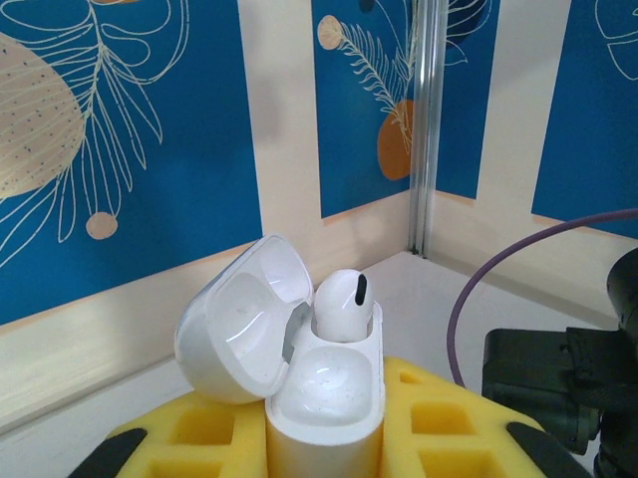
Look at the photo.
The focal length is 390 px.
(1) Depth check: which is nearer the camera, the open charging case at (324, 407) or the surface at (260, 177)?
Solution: open charging case at (324, 407)
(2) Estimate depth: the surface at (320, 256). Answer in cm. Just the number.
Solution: 75.3
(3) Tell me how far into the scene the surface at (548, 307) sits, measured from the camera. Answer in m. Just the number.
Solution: 0.720
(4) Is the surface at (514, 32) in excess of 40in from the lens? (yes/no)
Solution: No
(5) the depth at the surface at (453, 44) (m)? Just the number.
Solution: 0.734
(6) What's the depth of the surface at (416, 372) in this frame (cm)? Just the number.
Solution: 7.8
